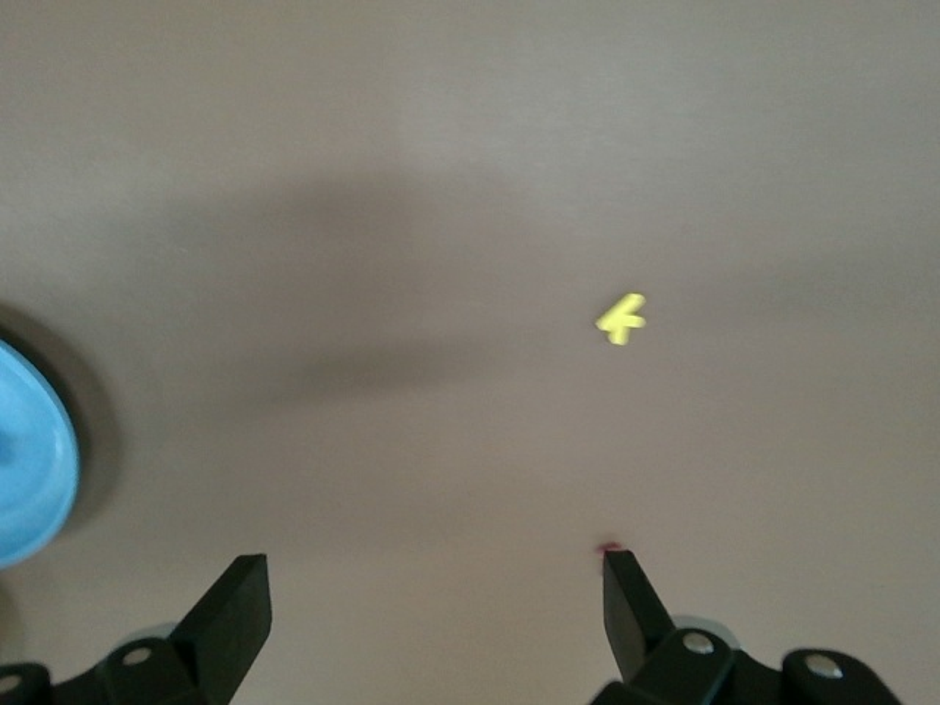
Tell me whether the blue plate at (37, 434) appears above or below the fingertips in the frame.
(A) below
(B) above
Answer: (B)
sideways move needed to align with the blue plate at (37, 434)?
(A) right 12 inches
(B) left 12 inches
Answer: (B)
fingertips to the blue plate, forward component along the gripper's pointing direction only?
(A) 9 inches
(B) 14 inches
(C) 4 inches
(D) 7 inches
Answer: (A)
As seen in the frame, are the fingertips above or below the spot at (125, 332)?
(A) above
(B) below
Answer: (B)
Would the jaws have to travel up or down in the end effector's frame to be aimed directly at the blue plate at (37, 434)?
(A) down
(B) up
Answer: (A)
